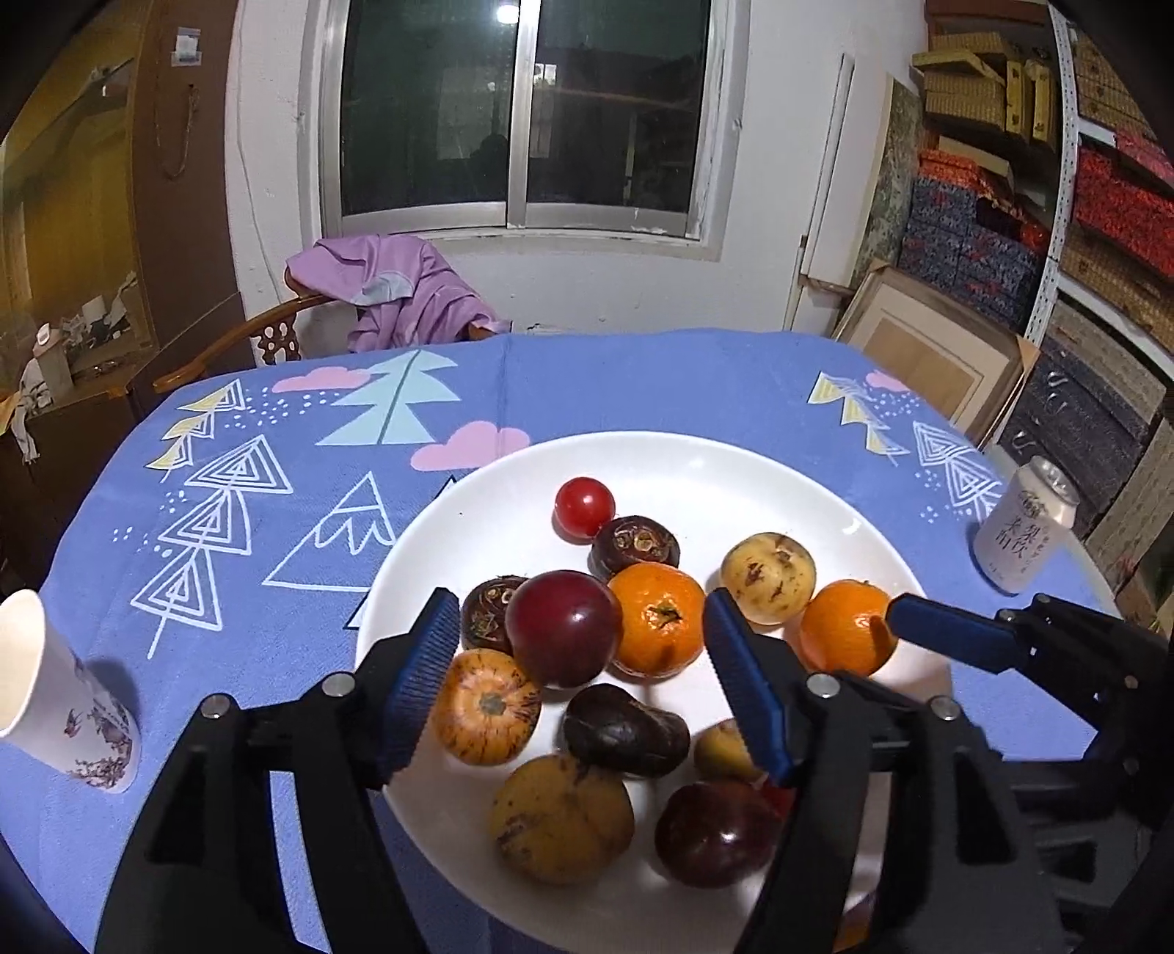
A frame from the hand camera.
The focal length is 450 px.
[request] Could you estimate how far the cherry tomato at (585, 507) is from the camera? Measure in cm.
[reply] Somewhere near 21.8 cm.
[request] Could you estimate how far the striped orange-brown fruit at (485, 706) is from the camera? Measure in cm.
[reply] Somewhere near 13.0 cm.
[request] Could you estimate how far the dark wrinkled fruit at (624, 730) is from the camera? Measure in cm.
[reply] Somewhere near 12.0 cm.
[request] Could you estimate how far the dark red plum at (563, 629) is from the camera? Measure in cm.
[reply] Somewhere near 13.3 cm.
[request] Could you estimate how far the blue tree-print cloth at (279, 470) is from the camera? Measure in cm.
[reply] Somewhere near 26.0 cm.
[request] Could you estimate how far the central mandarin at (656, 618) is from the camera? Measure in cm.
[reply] Somewhere near 15.4 cm.
